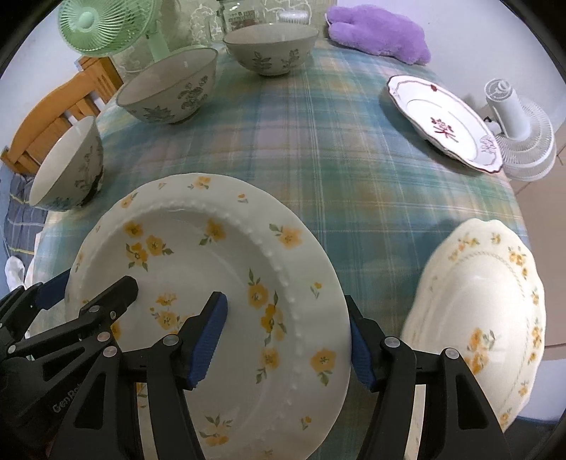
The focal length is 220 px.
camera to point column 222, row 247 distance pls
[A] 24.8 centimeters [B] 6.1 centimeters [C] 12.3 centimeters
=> [C]
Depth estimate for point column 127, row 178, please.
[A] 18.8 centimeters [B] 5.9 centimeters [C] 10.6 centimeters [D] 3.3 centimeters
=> [A]
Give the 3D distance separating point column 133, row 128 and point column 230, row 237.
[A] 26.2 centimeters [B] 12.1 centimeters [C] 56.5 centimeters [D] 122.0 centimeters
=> [A]
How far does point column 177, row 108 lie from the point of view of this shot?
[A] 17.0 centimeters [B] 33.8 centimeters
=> [A]
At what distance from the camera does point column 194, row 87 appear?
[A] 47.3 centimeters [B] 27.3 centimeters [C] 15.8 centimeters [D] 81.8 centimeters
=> [C]
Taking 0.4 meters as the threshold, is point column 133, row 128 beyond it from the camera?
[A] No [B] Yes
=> [A]
